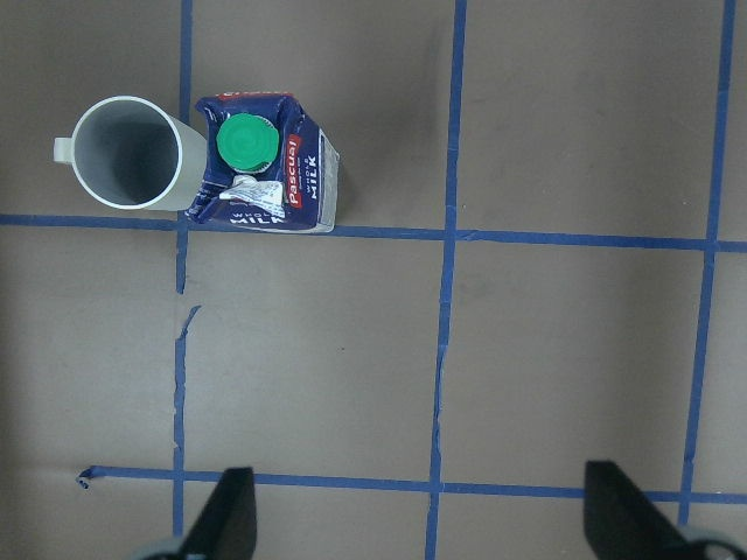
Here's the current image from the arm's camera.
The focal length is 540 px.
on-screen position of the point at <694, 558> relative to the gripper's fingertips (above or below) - below
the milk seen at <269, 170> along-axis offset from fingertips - 16 centimeters
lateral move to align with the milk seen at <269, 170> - 7 centimeters to the left
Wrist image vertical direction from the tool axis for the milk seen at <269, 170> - up
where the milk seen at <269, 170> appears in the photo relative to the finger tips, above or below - above
